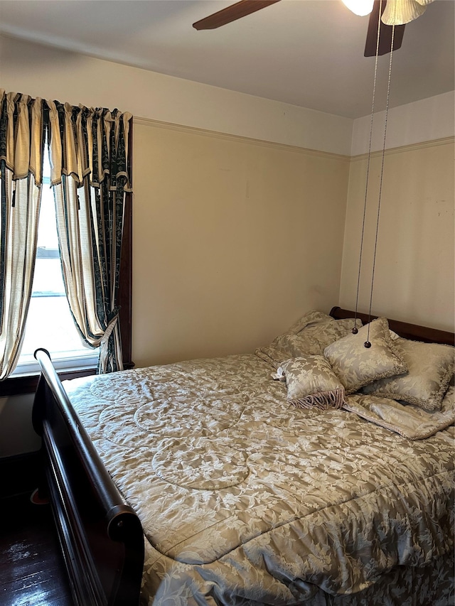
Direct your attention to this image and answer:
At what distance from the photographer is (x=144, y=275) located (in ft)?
9.50

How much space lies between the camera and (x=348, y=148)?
3.58 metres

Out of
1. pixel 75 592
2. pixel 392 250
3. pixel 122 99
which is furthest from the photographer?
pixel 392 250

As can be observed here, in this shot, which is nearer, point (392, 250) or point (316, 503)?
point (316, 503)

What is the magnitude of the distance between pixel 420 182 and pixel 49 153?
2493 millimetres

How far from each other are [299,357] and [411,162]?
1.71 metres

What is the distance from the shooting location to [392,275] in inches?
129

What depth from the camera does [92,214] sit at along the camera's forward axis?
258 centimetres

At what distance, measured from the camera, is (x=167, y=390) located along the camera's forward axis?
2.41 m

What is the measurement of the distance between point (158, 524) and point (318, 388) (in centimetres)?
128

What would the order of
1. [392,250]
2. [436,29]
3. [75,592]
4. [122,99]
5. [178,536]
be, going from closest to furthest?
[178,536] → [75,592] → [436,29] → [122,99] → [392,250]

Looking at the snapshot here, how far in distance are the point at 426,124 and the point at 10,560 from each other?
3.63m

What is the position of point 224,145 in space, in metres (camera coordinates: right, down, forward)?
(-0.02, -1.15, 3.08)

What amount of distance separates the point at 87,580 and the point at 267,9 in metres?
2.37

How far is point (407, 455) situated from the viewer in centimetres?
184

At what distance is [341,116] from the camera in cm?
349

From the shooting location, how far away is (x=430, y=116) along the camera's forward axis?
9.66 ft

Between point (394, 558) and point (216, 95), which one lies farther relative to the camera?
point (216, 95)

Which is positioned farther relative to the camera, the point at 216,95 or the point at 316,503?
the point at 216,95

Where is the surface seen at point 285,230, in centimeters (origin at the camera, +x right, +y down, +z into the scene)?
(47, -59, 345)

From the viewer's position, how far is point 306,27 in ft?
6.73

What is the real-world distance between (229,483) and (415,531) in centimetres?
77

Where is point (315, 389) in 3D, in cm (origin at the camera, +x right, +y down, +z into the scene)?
(49, 48, 235)
